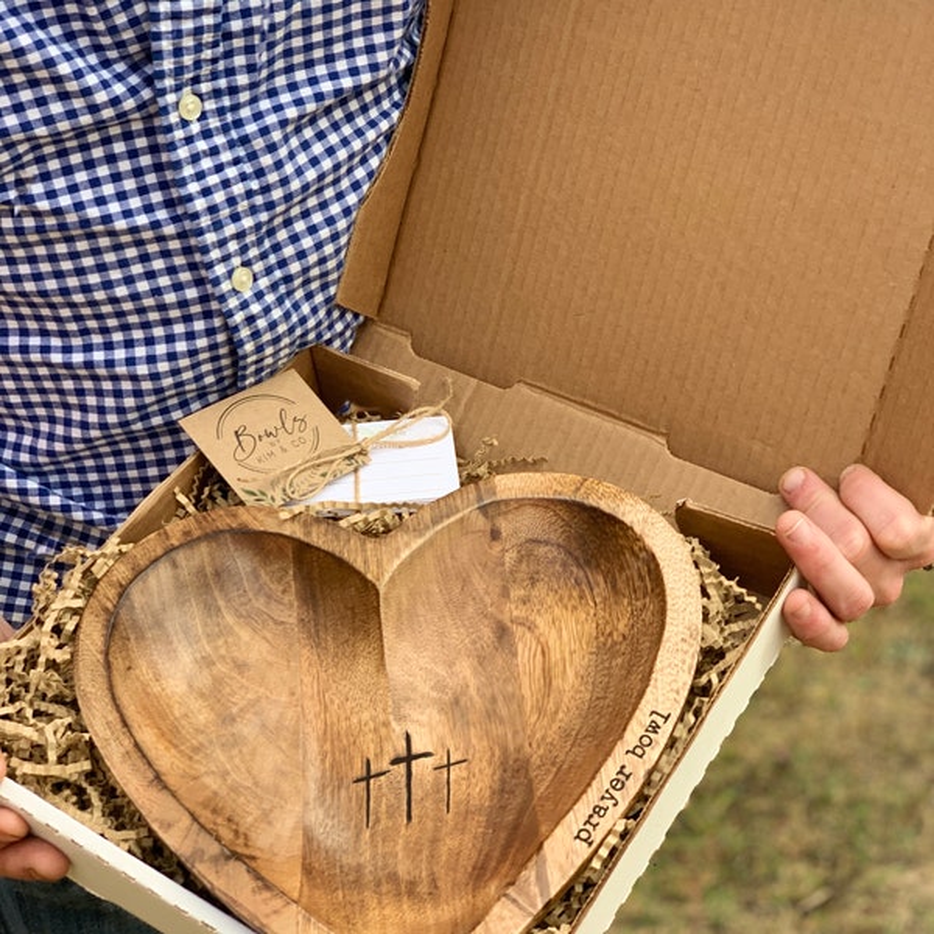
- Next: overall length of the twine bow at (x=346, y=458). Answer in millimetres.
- Approximately 91mm.
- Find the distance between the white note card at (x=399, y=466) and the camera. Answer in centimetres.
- Its depth is about 84.8cm.
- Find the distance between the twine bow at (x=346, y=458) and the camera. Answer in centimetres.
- The camera is 84.5cm from the twine bow at (x=346, y=458).
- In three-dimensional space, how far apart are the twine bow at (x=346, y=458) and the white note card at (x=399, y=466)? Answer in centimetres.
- About 2.3cm.
